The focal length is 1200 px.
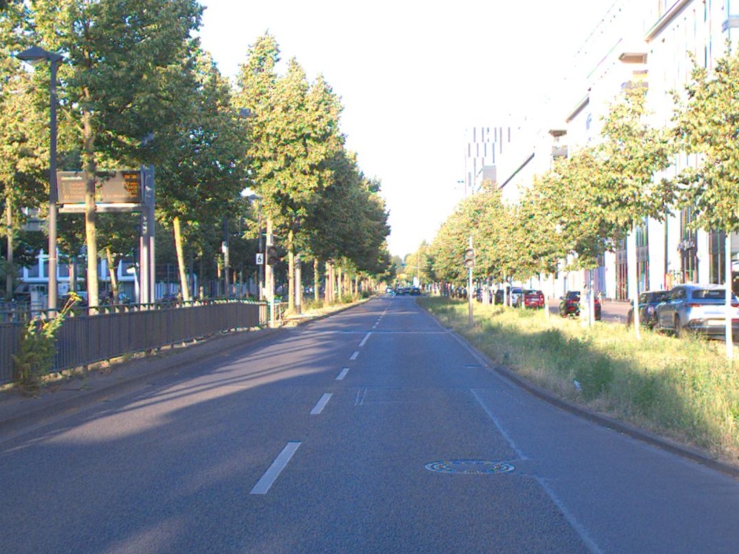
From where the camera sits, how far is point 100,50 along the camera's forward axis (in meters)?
21.7

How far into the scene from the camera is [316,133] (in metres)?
49.1

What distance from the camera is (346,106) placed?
51.2 m

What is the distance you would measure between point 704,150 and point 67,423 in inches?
547

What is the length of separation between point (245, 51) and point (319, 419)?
38413mm

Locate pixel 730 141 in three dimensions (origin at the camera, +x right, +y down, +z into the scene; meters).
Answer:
(6.67, -2.40, 21.85)

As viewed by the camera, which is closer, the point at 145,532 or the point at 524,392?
the point at 145,532

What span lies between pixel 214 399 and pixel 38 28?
28.3 ft

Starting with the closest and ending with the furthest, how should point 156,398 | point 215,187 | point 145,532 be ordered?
point 145,532 < point 156,398 < point 215,187

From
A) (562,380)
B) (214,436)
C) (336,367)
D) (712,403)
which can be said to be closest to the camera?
(214,436)

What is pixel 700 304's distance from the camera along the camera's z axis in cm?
3358

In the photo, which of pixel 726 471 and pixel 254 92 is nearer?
pixel 726 471

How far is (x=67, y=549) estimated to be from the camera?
23.4 ft

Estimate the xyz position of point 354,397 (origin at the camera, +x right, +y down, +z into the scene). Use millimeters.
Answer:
(-209, 1640, 17110)

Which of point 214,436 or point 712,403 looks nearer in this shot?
point 214,436

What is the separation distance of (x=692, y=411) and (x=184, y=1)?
506 inches

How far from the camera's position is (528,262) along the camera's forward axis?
2004 inches

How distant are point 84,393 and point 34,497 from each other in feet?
24.0

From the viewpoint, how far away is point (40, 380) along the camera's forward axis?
1558cm

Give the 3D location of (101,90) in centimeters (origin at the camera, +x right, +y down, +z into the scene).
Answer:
(-458, -303, 2070)

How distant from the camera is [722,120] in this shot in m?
22.5

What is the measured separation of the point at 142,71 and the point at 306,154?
95.3 ft

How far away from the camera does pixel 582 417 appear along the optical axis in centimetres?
1450
